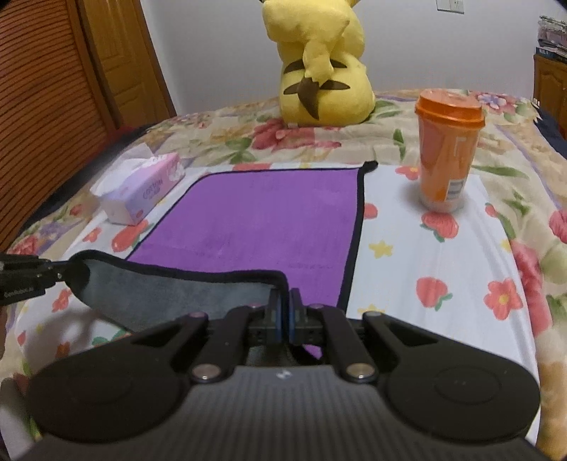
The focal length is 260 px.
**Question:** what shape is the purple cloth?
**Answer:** it's roughly a rectangle.

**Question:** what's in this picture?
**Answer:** a gripper is over a bed with a floral cover, where a purple cloth with a black border is laid out near a tissue box, an orange cup and a yellow plush toy.

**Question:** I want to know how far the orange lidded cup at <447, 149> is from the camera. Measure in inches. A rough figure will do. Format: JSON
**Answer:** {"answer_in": 9}

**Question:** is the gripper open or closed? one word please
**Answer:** closed

